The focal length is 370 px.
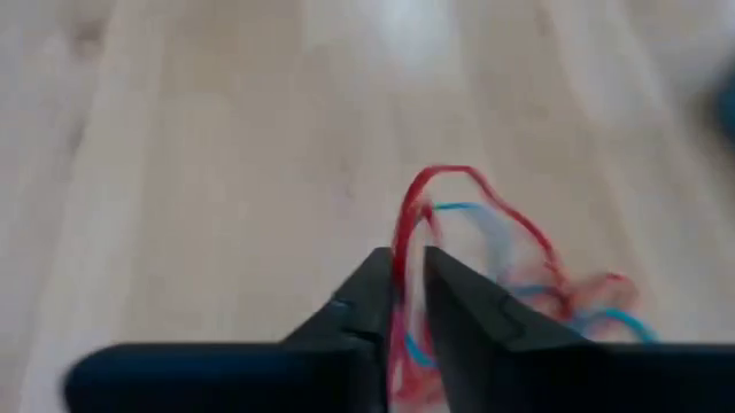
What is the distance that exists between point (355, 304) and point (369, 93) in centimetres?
16.9

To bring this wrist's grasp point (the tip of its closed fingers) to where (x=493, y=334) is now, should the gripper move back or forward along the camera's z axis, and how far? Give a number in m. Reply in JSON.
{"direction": "back", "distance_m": 0.049}

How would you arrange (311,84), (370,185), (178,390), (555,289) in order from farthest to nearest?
(311,84) > (370,185) > (555,289) > (178,390)

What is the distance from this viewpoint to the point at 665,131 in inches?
7.26

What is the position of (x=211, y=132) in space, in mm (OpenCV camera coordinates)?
(-92, -44, 221)

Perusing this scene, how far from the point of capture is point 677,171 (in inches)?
6.92

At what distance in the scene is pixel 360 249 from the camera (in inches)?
7.14

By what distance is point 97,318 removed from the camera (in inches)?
7.26

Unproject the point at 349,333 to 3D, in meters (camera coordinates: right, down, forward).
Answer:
(-0.003, 0.020, 0.060)

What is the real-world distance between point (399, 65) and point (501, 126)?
7.1cm

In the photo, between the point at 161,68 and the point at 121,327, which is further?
the point at 161,68

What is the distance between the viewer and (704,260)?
0.16 metres

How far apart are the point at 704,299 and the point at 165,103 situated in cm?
29.8

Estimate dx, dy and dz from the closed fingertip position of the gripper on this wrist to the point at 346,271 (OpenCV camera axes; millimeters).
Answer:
(-20, 12, 69)

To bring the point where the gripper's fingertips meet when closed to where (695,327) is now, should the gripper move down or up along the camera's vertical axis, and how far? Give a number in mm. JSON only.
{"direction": "down", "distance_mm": 31}

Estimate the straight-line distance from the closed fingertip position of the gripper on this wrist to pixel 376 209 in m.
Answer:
0.08

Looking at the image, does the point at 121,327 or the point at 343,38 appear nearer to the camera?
the point at 121,327

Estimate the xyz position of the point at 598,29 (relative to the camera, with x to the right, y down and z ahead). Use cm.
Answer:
(13.4, -10.3, 21.4)

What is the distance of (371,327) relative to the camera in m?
0.06

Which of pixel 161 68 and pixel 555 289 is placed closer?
pixel 555 289

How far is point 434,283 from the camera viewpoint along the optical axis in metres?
0.09

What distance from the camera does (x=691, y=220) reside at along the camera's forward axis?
16.6 cm

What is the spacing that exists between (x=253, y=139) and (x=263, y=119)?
0.046ft

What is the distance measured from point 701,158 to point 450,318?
0.587ft

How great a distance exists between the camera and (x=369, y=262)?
0.09 meters

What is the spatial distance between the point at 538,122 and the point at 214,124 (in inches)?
7.22

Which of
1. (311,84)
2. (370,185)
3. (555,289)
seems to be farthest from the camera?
(311,84)
